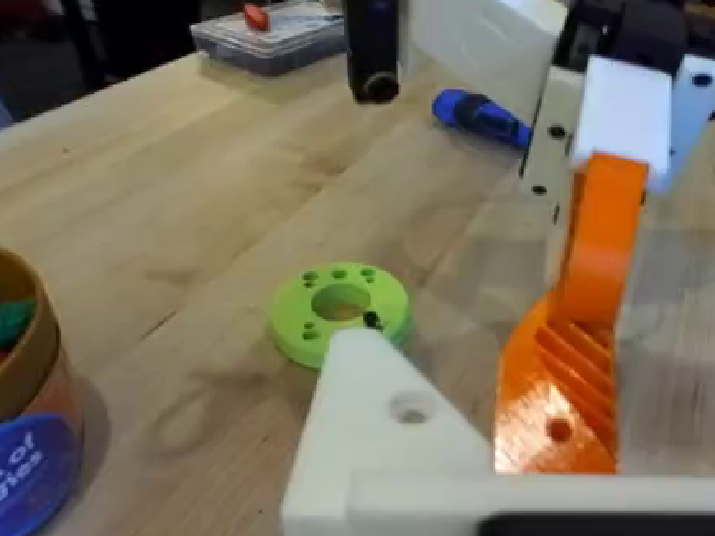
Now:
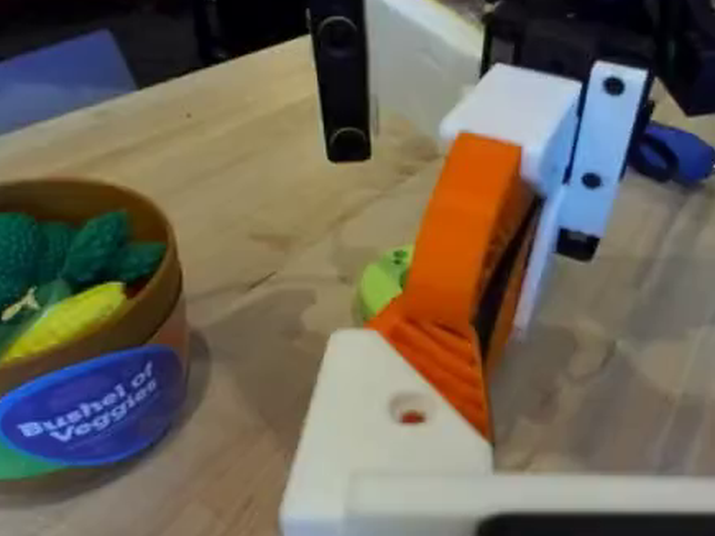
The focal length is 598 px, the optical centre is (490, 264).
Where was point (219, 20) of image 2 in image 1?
[103, 42]
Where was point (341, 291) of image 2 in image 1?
[249, 323]
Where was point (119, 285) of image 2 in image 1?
out of view
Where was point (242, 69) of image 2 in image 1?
[123, 96]
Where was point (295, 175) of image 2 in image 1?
[190, 204]
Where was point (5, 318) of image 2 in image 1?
out of view
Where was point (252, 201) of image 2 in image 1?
[144, 237]
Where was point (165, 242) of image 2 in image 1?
[33, 298]
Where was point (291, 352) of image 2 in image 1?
[201, 396]
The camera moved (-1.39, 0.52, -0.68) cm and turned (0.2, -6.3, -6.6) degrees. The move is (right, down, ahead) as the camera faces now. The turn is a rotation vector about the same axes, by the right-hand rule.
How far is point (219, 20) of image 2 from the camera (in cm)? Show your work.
In image 1: (103, 42)
Lens distortion: small
Without the rotation = (103, 42) rotated by (-0.2, 6.3, 6.6) degrees = (216, 21)
Disparity in x = 216 - 219 = -3 px, too small to triangulate
Depth by eye ≈ 262.4 cm
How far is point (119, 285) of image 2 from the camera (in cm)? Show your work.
In image 1: out of view, so can't triangulate
Depth by eye ≈ 25.2 cm
